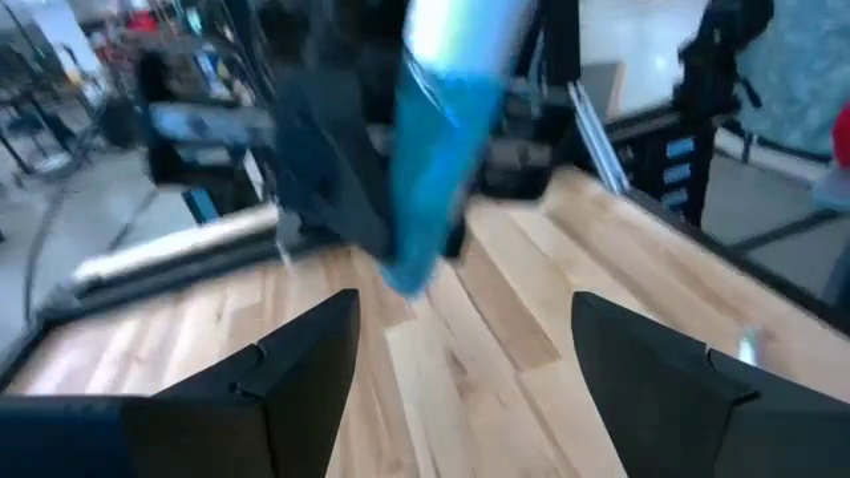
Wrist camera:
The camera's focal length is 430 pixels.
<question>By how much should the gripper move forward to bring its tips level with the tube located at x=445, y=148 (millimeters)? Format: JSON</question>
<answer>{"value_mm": 7}</answer>
